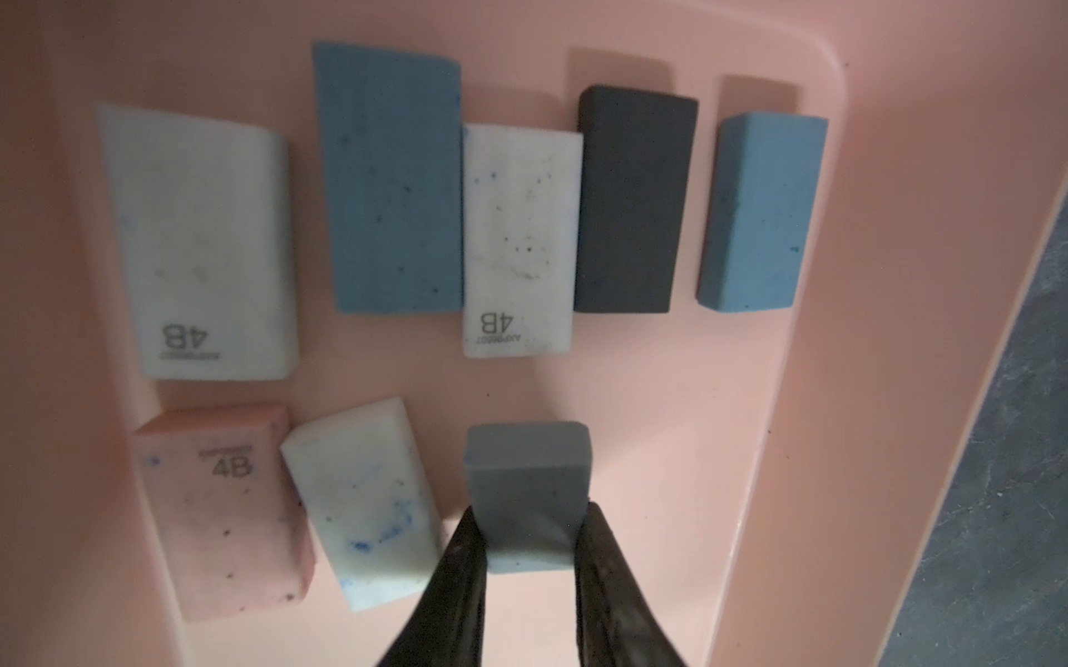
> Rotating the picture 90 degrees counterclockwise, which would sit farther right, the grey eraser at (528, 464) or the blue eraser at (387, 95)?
The grey eraser
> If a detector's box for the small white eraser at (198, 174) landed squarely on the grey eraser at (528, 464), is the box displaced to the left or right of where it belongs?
Right
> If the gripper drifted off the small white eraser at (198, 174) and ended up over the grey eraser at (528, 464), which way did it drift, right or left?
Right
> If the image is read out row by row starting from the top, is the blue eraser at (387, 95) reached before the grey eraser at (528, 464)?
Yes
